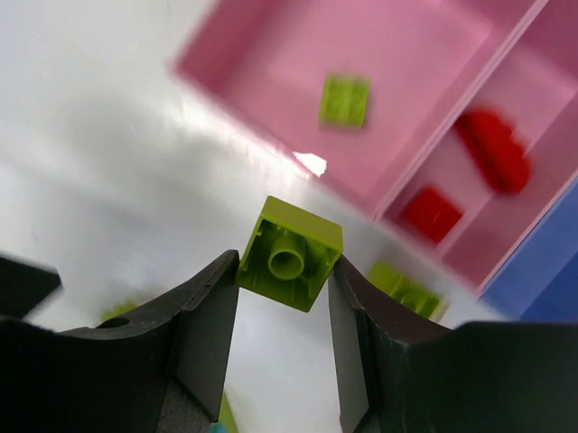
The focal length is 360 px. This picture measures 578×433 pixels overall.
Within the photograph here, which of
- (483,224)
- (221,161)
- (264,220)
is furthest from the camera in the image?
(221,161)

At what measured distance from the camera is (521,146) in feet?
0.756

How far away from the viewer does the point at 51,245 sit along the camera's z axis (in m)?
0.291

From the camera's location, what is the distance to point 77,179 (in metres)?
0.284

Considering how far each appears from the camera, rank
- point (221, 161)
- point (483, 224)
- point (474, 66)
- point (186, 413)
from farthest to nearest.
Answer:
point (221, 161), point (483, 224), point (474, 66), point (186, 413)

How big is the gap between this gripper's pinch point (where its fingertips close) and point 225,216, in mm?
139

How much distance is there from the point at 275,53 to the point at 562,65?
203 mm

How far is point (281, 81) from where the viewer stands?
0.866ft

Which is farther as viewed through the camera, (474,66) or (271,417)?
(271,417)

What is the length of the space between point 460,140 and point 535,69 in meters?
0.071

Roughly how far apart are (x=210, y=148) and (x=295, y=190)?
2.89 inches

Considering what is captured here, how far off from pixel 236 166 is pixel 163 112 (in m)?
0.071

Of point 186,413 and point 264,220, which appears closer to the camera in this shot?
point 186,413

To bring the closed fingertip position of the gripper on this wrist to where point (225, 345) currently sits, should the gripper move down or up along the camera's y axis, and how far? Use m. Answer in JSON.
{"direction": "down", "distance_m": 0.023}

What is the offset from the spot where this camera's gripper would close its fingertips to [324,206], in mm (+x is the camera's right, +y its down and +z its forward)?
(27, -25, 122)

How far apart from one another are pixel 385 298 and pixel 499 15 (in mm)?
249

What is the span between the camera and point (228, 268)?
0.121m

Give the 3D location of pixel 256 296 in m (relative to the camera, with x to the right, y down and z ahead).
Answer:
(-0.032, 0.065, 0.281)

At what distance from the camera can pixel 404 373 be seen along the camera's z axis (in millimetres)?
47

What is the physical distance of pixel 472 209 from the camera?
0.854 feet

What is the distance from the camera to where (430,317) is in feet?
0.761

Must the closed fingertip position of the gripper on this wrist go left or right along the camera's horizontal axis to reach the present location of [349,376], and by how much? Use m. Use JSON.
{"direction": "right", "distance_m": 0.017}

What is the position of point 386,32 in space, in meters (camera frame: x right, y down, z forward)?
(0.065, -0.132, 0.256)

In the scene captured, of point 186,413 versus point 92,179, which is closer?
point 186,413

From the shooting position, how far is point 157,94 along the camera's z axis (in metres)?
0.274

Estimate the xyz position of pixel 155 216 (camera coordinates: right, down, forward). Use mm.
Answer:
(-113, 2, 282)

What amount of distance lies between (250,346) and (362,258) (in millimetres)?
115
